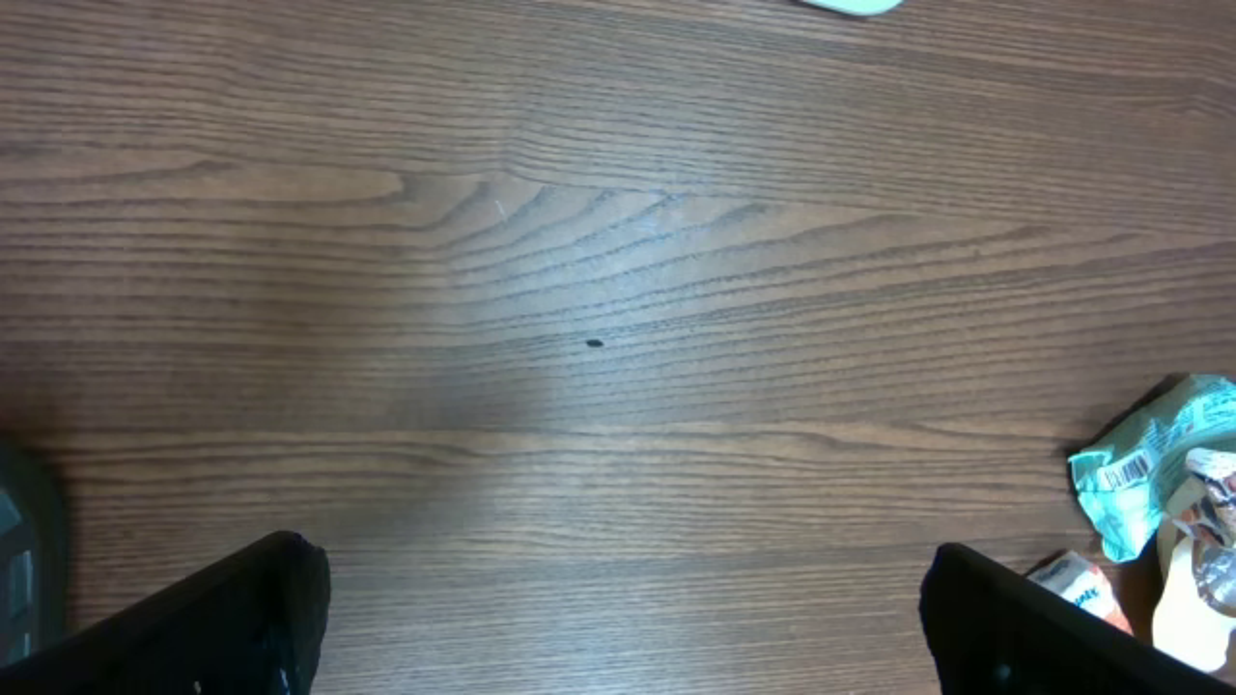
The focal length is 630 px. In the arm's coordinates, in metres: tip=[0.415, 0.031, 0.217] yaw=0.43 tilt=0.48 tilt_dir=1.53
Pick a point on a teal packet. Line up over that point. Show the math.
Teal packet: pixel (1130, 472)
Where the gripper would land: (514, 400)
Gap right in the image ≈ 0.368 m
Gap up in the image ≈ -0.045 m
Image right, in the arm's axes = (cos(yaw), sin(yaw)) = (cos(0.43), sin(0.43)) = (0.909, 0.417)
Image up, in the arm's axes = (-sin(yaw), cos(yaw)) = (-0.417, 0.909)
Move = gap right * image right + gap up * image up = 0.368 * (0.909, 0.417) + (-0.045) * (-0.417, 0.909) = (0.353, 0.113) m
New position = tip + move = (0.415, 0.031) + (0.353, 0.113) = (0.768, 0.144) m
Distance to move = sqrt(0.353^2 + 0.113^2) = 0.371 m
Already lined up (within 0.02 m)? 0.371 >= 0.02, so no
